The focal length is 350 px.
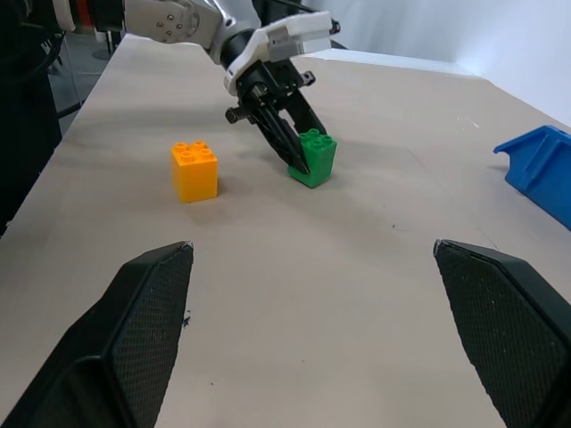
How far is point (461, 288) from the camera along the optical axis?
0.09 meters

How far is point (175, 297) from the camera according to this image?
0.09 meters

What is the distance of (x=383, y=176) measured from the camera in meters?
0.38

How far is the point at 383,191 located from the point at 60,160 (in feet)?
1.01

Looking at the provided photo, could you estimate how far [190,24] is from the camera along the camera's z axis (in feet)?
1.06

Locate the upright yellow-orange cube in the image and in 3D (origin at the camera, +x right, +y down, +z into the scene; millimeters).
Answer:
(194,170), at (-70, -34, 282)

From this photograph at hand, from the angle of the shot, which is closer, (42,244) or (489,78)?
(42,244)

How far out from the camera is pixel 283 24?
0.925 ft

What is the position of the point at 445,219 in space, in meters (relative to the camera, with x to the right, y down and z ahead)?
(0.159, 0.006, 0.341)

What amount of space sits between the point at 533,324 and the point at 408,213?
0.932 feet

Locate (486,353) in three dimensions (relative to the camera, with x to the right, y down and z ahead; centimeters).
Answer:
(4.6, 3.1, 7.8)

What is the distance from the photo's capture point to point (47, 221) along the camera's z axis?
253 mm

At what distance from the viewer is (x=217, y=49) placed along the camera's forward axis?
34.6 cm

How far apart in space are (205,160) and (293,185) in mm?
92

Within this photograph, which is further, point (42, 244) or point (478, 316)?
point (42, 244)

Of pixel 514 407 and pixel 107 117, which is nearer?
pixel 514 407

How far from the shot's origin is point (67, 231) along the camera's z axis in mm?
249

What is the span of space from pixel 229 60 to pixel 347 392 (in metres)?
0.30
